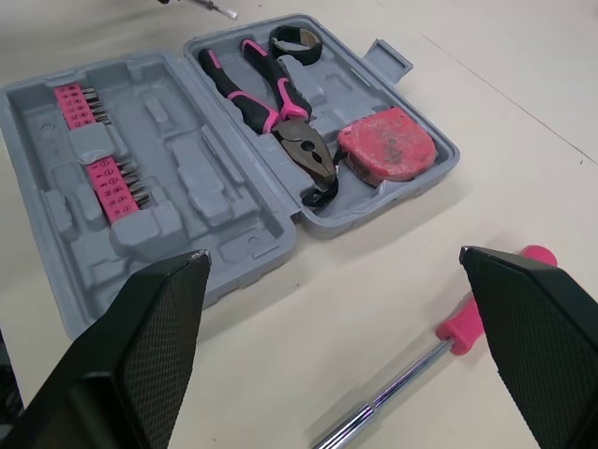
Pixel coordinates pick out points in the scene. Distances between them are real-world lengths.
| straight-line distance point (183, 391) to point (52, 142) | 8.9 inches. |
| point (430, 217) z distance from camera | 9.2 inches. |
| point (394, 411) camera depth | 6.7 inches. |
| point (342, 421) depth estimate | 6.6 inches. |
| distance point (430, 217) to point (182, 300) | 7.4 inches. |
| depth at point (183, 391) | 3.1 inches. |
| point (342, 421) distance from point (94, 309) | 5.2 inches. |
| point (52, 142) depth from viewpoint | 9.3 inches. |
